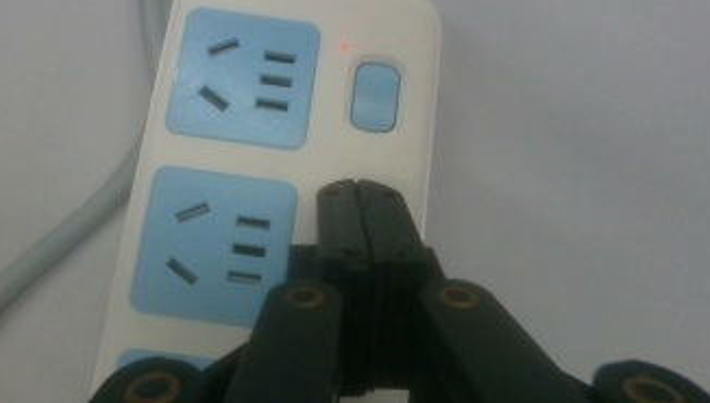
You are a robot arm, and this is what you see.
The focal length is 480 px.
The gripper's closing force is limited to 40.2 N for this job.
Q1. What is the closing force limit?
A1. 40.2 N

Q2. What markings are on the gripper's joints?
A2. The black joints have brownish, brass-coloured rings on them.

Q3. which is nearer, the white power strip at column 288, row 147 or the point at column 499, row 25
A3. The white power strip at column 288, row 147 is nearer the lens.

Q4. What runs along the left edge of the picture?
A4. It is a grey cable.

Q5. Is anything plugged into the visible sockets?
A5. No, they're empty.

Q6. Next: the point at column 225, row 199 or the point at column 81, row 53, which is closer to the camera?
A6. It's the point at column 225, row 199.

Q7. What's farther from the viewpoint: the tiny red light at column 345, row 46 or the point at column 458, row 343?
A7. The more distant is the tiny red light at column 345, row 46.

